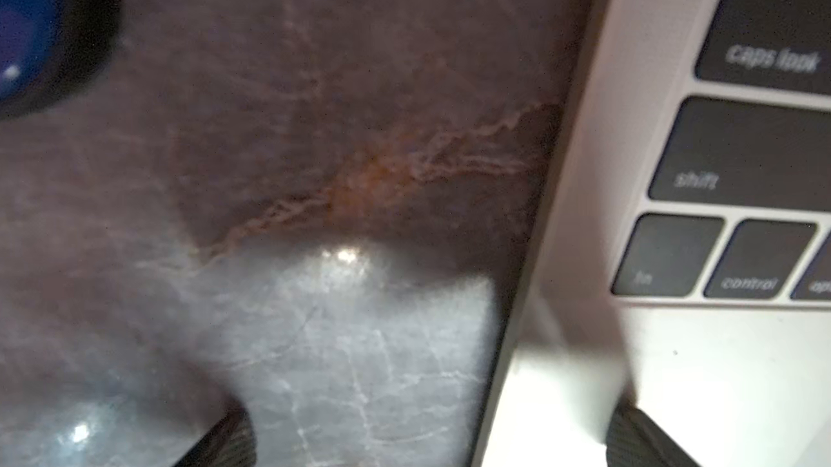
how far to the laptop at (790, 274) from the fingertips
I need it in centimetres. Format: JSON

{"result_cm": 7.7}

